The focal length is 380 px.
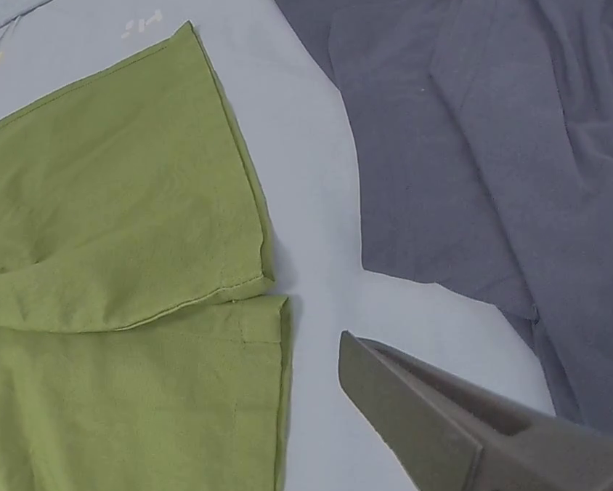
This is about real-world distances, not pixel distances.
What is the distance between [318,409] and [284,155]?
14.4 cm

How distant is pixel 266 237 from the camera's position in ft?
0.694

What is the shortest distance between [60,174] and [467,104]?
0.964ft

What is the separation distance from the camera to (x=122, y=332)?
20.0cm

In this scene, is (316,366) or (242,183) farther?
(242,183)

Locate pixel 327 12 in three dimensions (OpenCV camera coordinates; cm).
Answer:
(2.7, -17.6, 26.7)

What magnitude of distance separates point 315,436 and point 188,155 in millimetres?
183

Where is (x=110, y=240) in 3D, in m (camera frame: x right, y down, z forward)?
(-0.116, 0.000, 0.206)

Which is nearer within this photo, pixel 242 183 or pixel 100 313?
pixel 100 313

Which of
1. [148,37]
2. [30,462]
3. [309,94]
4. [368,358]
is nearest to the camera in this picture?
[368,358]

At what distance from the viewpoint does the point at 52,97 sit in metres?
0.302

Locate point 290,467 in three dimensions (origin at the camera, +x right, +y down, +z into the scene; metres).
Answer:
(-0.001, 0.103, 0.173)

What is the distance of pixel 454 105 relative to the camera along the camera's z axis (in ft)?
0.697

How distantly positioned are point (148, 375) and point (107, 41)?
13.69 inches

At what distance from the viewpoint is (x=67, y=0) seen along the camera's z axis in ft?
1.311

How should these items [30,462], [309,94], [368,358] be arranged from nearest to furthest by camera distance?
[368,358] < [30,462] < [309,94]

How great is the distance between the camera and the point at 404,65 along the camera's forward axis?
0.232 m

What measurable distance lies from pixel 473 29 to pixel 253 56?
0.161 metres

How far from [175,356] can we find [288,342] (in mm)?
60

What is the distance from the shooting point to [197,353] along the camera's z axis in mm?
191

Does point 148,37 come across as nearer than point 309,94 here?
No

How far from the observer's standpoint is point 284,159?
23.4cm

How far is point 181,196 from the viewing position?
22.7 centimetres
